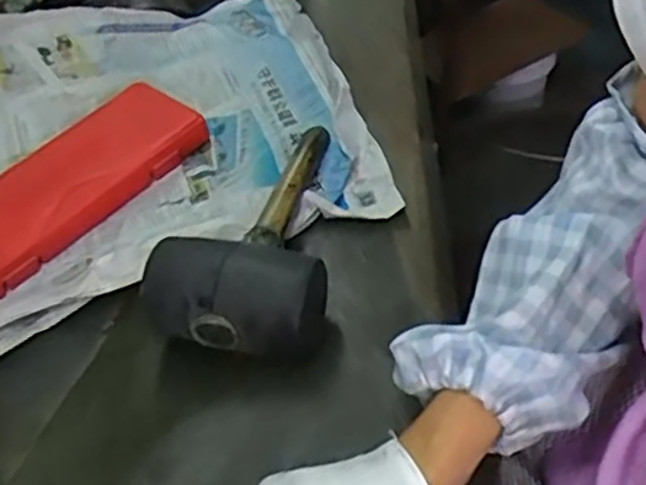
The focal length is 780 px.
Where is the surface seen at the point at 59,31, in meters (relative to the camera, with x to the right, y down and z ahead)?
(-0.246, -0.197, 0.715)

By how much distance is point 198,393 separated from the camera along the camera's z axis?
1.700 ft

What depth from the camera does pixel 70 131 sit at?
26.91 inches

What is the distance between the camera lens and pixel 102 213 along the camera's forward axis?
2.103 ft

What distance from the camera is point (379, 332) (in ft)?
1.785

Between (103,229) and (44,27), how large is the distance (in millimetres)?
217

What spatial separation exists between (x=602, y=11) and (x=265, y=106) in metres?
1.384

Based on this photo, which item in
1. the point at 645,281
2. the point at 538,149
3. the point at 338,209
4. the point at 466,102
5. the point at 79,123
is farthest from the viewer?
the point at 538,149

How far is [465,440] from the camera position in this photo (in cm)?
39.6

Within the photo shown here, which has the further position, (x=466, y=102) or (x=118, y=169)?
(x=466, y=102)

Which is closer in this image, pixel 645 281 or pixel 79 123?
pixel 645 281

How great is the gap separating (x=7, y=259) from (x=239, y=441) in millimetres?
247

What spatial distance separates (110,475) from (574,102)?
1680 mm

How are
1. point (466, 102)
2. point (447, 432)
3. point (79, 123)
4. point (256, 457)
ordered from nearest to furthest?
point (447, 432) → point (256, 457) → point (79, 123) → point (466, 102)

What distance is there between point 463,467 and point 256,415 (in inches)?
6.34

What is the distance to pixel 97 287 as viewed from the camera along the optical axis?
0.568 m

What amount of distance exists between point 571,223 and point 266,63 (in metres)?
0.419

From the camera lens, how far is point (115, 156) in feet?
2.107

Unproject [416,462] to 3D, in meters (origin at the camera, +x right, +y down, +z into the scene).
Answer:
(0.046, 0.108, 0.387)

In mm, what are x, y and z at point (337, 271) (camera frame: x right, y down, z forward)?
(11, 22, 589)

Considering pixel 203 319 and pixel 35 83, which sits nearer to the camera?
pixel 203 319

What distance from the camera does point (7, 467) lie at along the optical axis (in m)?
0.508

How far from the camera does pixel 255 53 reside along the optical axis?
764mm
